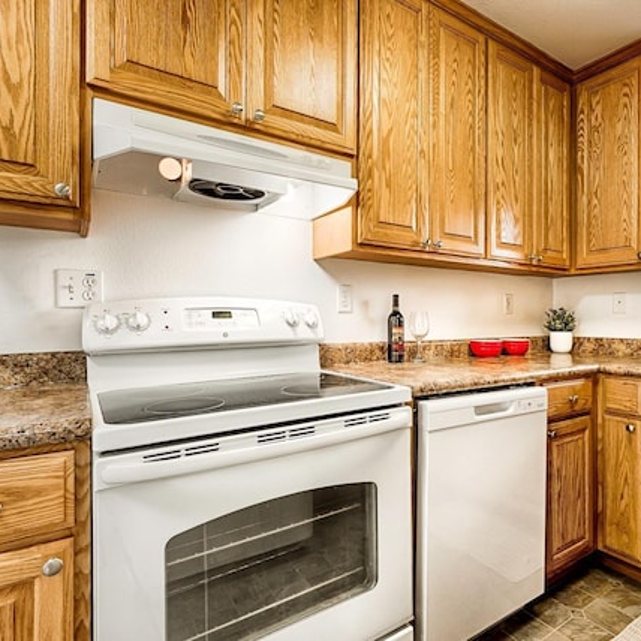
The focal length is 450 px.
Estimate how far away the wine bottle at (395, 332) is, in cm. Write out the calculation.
Opposite edges: (395, 293), (395, 363)
Actual size ≈ 30.5 cm
Size in the image = 363 − 293 = 70 px
Distance from the camera = focal length × actual size / size in the image = 450 × 30.5 / 70 = 196.1 cm
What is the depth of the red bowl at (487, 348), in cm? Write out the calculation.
Opposite edges: (468, 348), (502, 348)
Actual size ≈ 17.5 cm
Size in the image = 502 − 468 = 34 px
Distance from the camera = focal length × actual size / size in the image = 450 × 17.5 / 34 = 231.6 cm
